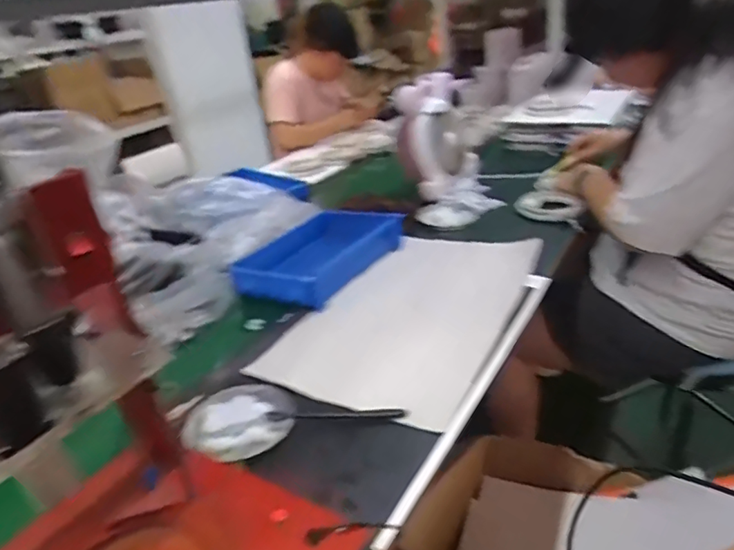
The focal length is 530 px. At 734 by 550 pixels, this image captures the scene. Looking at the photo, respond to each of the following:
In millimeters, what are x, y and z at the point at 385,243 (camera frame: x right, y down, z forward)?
(37, -63, 1076)

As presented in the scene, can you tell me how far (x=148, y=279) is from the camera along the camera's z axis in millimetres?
910

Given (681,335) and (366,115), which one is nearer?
(681,335)

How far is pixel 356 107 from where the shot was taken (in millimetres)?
2081

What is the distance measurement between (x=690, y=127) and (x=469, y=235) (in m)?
0.447

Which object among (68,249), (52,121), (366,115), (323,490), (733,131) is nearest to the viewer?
(68,249)

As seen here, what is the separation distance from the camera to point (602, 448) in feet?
4.721

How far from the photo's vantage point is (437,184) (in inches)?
51.40

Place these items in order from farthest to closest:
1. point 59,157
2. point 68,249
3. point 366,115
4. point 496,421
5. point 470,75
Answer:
point 470,75 → point 366,115 → point 496,421 → point 59,157 → point 68,249

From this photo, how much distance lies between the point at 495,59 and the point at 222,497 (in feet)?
8.160

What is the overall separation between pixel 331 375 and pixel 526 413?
1.956 ft

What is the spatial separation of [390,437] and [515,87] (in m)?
2.008

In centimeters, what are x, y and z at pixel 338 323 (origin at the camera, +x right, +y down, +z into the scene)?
(-5.6, 9.5, 104.0)

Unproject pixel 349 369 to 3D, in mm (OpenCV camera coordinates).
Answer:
(-35, 186, 1057)

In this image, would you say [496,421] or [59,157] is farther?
[496,421]

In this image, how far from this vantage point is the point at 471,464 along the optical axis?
3.909 feet

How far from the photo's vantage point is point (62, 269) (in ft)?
1.329

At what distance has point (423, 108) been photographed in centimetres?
125.8

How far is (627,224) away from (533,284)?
20.2cm

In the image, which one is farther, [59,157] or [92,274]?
[59,157]

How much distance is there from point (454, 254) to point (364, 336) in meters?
0.236

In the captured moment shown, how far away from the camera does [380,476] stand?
1.998 feet

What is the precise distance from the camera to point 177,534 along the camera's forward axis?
45.5 cm
